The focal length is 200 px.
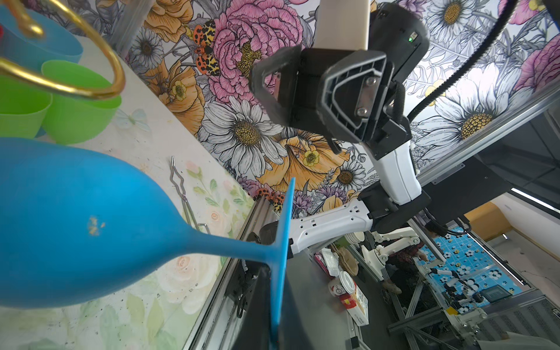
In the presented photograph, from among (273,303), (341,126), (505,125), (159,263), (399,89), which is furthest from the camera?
(505,125)

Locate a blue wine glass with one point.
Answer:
(90, 218)

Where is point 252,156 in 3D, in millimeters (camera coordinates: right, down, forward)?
(-81, -43, 767)

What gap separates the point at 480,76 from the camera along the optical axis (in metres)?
0.565

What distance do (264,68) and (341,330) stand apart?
31.82 inches

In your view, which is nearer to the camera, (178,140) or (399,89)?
(399,89)

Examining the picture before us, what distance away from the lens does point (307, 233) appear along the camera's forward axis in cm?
44.7

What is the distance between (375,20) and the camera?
0.727ft

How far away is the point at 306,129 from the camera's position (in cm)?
19.3

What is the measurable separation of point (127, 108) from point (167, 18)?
0.340 meters

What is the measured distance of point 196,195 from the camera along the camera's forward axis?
536mm

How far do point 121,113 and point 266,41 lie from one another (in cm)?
46.2

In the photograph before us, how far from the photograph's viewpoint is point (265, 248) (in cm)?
8.9

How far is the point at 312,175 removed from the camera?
75.0 centimetres

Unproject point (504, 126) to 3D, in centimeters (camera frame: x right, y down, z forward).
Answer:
(67.6, -11.4, 57.5)

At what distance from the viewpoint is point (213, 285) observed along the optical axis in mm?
421

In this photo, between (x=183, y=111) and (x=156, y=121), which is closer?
(x=156, y=121)

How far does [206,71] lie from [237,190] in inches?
15.95
